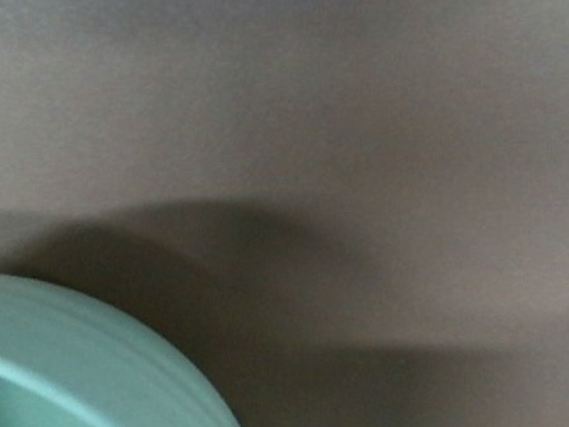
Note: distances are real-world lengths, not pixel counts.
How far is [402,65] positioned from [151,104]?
0.176 feet

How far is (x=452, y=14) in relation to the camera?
0.12 m

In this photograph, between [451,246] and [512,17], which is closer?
[512,17]

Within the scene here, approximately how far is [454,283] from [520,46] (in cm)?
5.3

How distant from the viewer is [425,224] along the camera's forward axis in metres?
0.14

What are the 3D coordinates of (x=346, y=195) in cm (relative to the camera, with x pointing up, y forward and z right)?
(0.4, 14.4, 1.4)

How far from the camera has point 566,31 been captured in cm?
12.2

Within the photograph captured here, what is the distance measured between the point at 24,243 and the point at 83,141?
0.03m

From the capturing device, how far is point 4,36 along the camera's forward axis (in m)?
0.14

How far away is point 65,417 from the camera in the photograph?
18.2 cm

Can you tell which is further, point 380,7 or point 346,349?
point 346,349

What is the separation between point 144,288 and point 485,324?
3.26 inches

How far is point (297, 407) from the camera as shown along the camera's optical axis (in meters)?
0.17

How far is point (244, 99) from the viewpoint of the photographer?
139 millimetres

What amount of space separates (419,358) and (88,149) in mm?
92

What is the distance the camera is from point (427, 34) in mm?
127

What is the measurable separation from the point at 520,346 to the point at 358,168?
2.27 inches

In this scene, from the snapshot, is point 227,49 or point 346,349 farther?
point 346,349

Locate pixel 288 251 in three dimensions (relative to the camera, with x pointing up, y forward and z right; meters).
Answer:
(-0.009, 0.152, 0.001)

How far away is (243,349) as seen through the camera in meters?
0.17

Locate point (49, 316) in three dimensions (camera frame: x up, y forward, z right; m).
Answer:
(-0.020, 0.126, -0.045)
